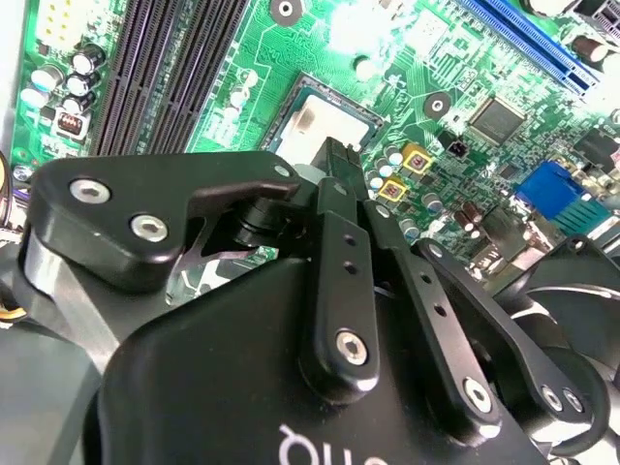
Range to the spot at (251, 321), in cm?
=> 6.9cm
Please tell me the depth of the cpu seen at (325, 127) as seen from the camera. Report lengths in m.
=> 0.166m
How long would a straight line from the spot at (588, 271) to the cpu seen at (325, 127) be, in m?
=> 0.118m
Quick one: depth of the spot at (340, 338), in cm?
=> 6.7cm
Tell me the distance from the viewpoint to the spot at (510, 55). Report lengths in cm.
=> 15.5cm
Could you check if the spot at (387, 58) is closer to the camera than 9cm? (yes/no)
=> no
